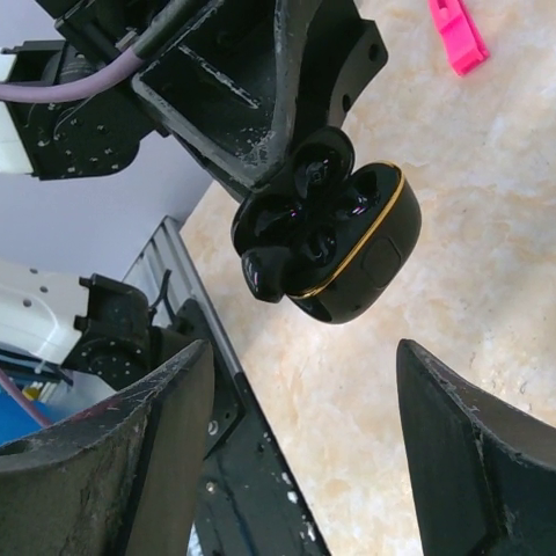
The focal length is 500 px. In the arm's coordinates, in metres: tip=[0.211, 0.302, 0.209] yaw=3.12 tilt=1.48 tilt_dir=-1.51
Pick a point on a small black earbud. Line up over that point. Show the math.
Small black earbud: pixel (265, 261)
Where the gripper would land: (553, 464)
Offset right in the picture: about 0.000 m
Offset up in the picture: about 0.023 m
Picture right, in the arm's axes = (cos(yaw), sin(yaw)) = (cos(3.12), sin(3.12)) = (-1.000, 0.022)
Picture up, in the arm's axes = (-sin(yaw), cos(yaw)) = (-0.022, -1.000)
Move = offset right * picture right + offset up * picture up = 0.000 * (-1.000, 0.022) + 0.023 * (-0.022, -1.000) = (-0.001, -0.023) m
Goal = tip + move = (0.211, 0.302) + (-0.001, -0.023) = (0.210, 0.279) m
Length of the move = sqrt((-0.001)^2 + (-0.023)^2) = 0.023 m
Already lined up (within 0.02 m)? 0.023 >= 0.02, so no
